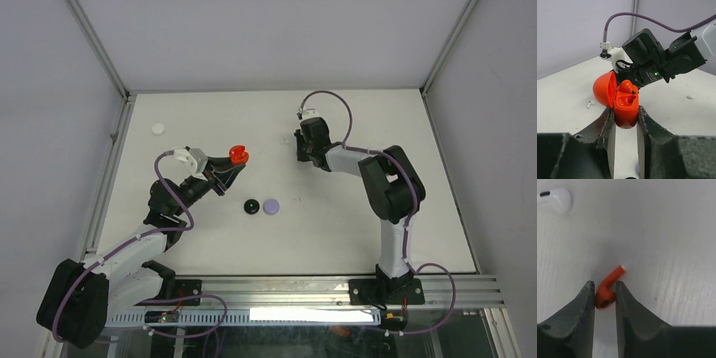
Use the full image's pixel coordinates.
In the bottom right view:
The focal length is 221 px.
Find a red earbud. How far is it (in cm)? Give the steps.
Pixel: (613, 278)
Opposite edges: (600, 309), (616, 267)
Apparent size = sqrt((616 - 600)^2 + (309 - 267)^2) = 45 px
True size: about 3.0 cm
Distance from the camera = focal length * true size / apparent size = 221 * 3.0 / 45 = 14.7 cm
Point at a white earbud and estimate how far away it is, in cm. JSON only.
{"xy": [550, 198], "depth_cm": 14.5}
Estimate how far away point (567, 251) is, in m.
0.15
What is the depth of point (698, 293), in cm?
14.7
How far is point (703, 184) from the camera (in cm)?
14.3
